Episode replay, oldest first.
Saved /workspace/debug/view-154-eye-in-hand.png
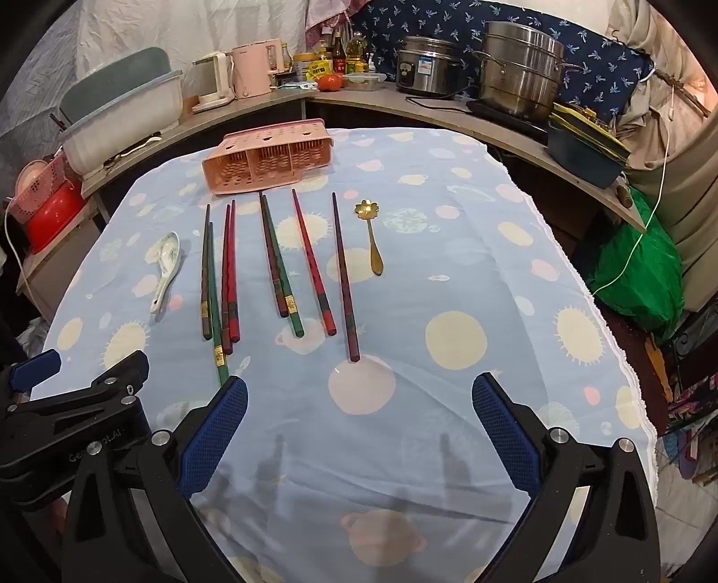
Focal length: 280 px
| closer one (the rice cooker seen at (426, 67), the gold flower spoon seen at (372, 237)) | gold flower spoon |
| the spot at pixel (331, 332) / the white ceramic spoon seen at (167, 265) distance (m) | 0.222 |
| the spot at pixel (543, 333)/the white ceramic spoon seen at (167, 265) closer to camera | spot at pixel (543, 333) |
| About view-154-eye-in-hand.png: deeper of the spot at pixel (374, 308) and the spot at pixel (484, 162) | spot at pixel (484, 162) |
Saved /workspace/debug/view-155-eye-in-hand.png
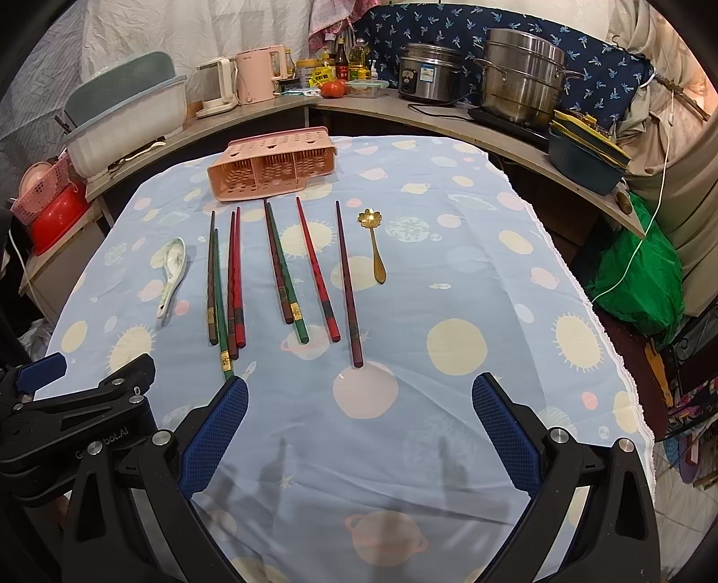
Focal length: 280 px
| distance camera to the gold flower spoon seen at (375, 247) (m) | 0.307 |
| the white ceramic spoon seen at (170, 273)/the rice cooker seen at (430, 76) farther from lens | rice cooker |
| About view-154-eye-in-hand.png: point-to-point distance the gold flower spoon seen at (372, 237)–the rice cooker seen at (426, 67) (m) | 0.927 |
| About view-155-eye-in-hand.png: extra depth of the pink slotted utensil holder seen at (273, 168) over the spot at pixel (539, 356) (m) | 0.239 |
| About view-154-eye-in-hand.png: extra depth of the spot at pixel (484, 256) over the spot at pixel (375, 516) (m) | 0.146 |
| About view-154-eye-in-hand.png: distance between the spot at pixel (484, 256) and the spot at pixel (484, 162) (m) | 0.275 |
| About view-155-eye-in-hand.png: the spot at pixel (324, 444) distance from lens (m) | 0.172 |
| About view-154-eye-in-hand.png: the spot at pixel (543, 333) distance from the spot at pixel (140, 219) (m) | 0.577 |
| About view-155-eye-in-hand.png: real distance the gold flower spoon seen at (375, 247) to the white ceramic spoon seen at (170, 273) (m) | 0.247 |
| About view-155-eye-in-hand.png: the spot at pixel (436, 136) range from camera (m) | 0.644 |
